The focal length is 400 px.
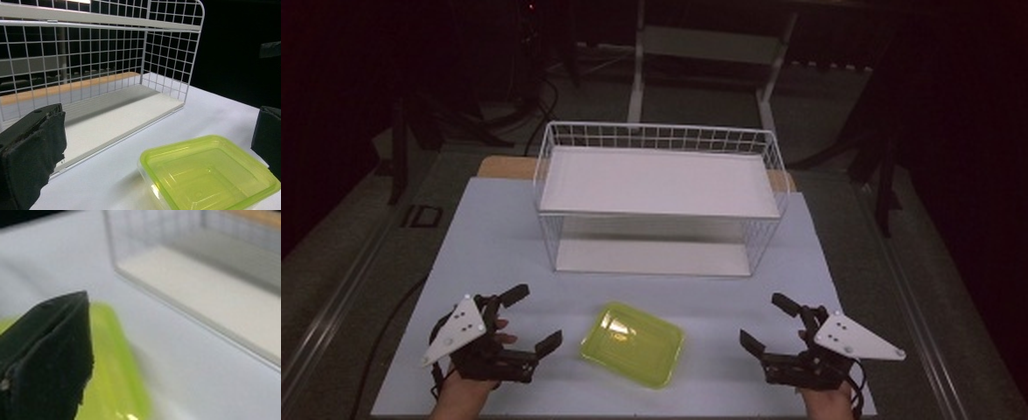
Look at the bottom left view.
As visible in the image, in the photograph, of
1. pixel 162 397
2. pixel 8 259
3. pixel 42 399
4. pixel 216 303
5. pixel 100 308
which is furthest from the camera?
pixel 8 259

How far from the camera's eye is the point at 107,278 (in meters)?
0.49

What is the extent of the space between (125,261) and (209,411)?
24.4cm

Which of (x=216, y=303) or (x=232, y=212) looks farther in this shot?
(x=232, y=212)

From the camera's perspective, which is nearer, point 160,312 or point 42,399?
point 42,399

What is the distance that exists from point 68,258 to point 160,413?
299 mm

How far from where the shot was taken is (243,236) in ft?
1.70

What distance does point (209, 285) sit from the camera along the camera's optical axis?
1.386ft

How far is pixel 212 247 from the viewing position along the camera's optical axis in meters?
0.49

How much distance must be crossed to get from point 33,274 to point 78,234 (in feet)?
0.39

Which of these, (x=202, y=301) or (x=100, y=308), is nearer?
(x=100, y=308)

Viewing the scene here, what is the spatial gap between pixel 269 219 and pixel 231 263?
0.16 meters

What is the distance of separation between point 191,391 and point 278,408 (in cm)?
7.0

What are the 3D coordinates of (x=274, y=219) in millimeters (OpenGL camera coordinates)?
(200, 143, -561)

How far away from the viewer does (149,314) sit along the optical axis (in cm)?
41.6

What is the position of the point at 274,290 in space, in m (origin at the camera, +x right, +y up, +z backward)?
(0.141, 0.026, -0.399)

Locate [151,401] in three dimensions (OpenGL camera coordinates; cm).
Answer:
(1.0, -6.8, -31.8)

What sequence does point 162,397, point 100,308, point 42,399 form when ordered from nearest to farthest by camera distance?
point 42,399 < point 162,397 < point 100,308

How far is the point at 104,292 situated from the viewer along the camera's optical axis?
459 millimetres

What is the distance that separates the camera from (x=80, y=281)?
19.09 inches

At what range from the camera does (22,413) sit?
71mm

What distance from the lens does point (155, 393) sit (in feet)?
1.06
